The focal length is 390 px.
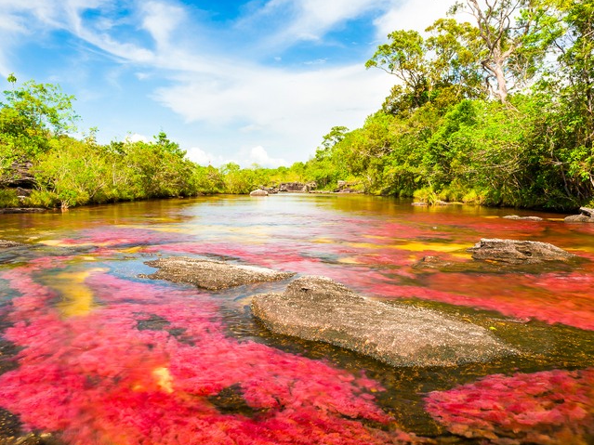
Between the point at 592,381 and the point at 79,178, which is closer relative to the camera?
the point at 592,381

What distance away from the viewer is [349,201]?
41.8 meters

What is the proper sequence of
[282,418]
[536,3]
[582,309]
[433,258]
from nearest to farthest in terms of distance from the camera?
[282,418] → [582,309] → [433,258] → [536,3]

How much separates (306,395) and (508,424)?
162 centimetres

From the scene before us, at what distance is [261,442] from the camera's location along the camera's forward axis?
2707 millimetres

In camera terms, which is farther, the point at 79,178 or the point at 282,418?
the point at 79,178

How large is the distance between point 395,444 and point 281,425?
2.84 ft

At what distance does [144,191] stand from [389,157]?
28.6 meters

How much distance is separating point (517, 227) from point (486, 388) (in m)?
14.9

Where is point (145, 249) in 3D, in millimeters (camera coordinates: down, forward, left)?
(817, 11435, 4385)

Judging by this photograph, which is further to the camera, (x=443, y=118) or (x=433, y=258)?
(x=443, y=118)

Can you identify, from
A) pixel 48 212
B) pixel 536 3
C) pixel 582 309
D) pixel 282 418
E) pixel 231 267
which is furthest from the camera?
pixel 536 3

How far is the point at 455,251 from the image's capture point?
10.7 meters

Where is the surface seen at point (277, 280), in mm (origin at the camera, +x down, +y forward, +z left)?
(1126, 7395, 361)

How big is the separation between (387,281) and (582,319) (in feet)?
10.7

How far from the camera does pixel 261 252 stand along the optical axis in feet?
36.5

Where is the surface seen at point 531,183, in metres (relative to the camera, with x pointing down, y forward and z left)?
(-2.56, 25.17, -15.67)

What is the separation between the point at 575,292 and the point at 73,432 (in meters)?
7.44

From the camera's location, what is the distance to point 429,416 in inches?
116

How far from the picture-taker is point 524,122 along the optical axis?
68.6ft

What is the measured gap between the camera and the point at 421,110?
43.7 metres

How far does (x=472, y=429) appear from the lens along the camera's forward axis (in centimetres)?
276

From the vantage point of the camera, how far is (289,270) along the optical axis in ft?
27.7
